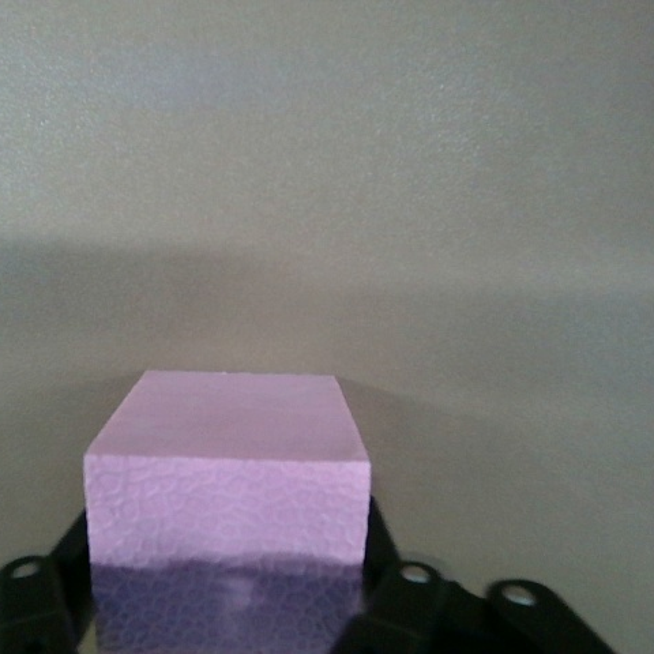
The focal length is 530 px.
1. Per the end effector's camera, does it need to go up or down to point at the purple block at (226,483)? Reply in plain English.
In this camera frame, the fingers aim at the purple block at (226,483) once they move up.
